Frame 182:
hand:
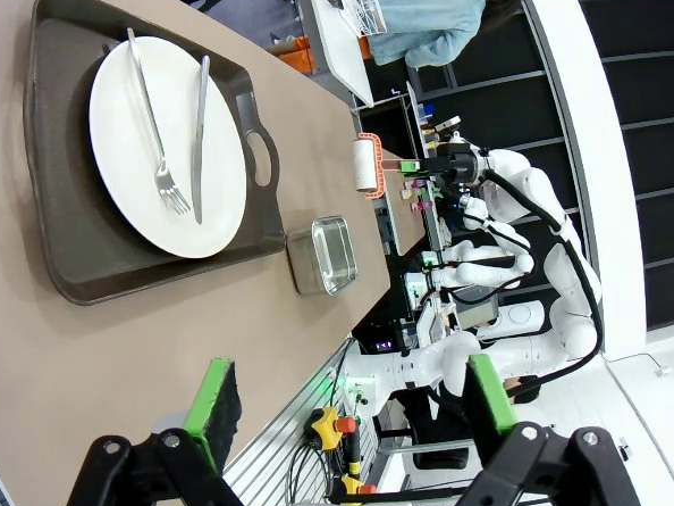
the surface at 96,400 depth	28.3 cm
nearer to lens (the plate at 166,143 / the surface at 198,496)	the surface at 198,496
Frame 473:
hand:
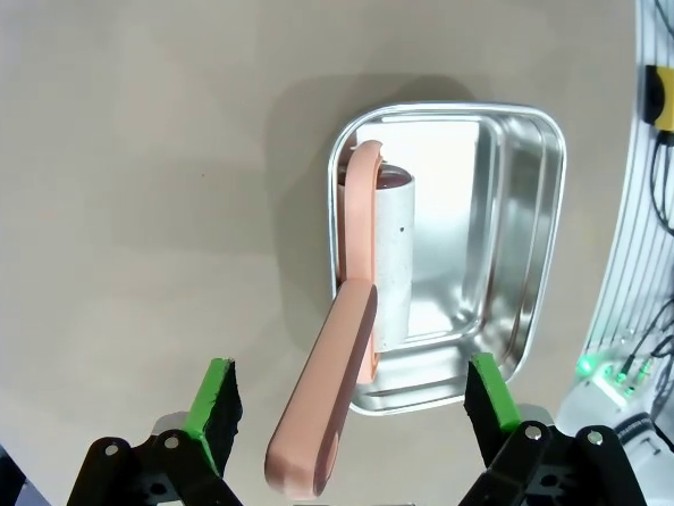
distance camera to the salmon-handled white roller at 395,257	21.1 cm
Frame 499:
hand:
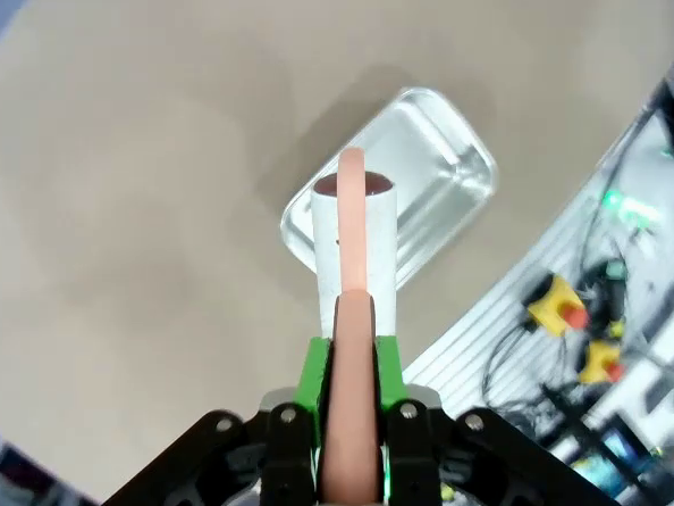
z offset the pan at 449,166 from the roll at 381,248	20.8 cm
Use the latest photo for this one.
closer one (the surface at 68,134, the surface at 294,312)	the surface at 68,134
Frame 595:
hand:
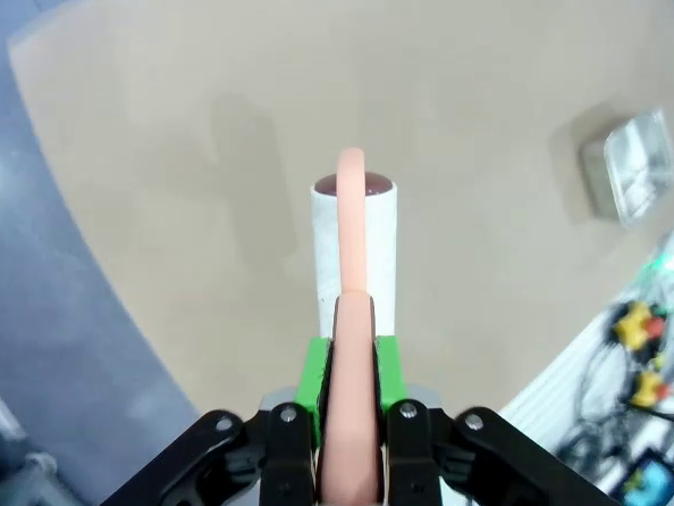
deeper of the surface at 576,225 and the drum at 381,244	the surface at 576,225
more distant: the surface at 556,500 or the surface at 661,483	the surface at 661,483
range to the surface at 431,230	39.9 cm
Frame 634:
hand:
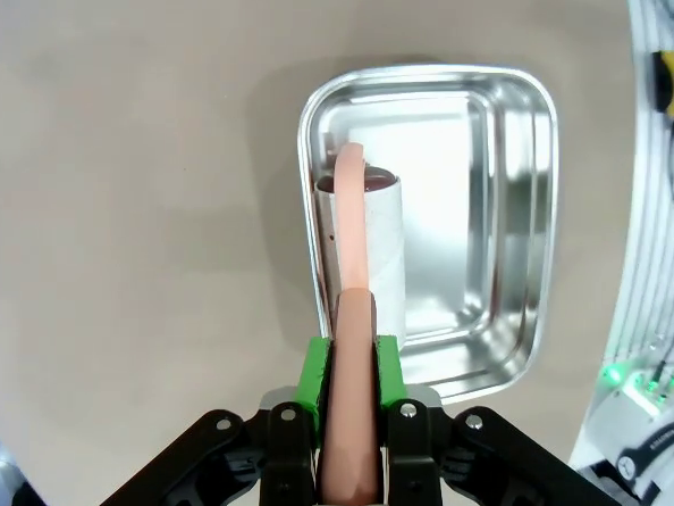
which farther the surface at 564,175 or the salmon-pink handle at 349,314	the surface at 564,175
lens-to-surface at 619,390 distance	50.8 cm
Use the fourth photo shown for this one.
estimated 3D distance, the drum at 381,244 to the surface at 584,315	44.7 cm
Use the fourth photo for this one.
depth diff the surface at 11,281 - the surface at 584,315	24.9 cm
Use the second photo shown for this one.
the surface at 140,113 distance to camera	20.2 cm
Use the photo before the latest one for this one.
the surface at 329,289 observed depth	19.8 cm
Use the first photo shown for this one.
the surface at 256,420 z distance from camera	48.7 cm
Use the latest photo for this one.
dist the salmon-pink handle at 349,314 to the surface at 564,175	19.1 cm
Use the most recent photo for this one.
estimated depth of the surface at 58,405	27.1 cm
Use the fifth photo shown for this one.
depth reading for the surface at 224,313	25.7 cm
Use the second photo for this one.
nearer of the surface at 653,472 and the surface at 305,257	the surface at 305,257
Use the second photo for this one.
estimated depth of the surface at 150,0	17.6 cm
